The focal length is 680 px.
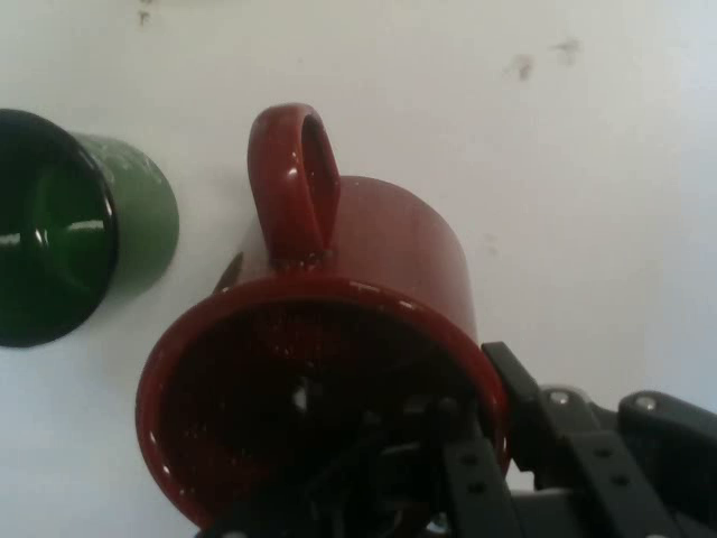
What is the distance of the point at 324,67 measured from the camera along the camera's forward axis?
310 mm

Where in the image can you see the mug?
(335,335)

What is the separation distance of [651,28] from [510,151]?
0.078m

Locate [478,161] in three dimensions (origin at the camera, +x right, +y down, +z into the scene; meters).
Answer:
(0.054, -0.048, 0.308)

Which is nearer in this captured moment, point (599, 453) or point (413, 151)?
point (599, 453)

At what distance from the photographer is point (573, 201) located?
0.306 m

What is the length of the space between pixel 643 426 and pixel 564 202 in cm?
18.5

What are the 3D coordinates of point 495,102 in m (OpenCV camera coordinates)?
(0.061, -0.074, 0.304)

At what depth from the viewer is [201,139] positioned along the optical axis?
1.048ft

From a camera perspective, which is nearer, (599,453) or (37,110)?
(599,453)

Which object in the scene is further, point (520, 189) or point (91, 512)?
point (91, 512)

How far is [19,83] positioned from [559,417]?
0.991ft

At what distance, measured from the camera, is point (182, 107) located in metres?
0.318

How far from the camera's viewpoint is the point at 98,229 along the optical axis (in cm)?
33.2

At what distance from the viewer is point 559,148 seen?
30.4 centimetres

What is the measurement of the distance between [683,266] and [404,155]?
0.134m

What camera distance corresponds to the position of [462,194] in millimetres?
311

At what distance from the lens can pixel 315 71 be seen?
0.310 m
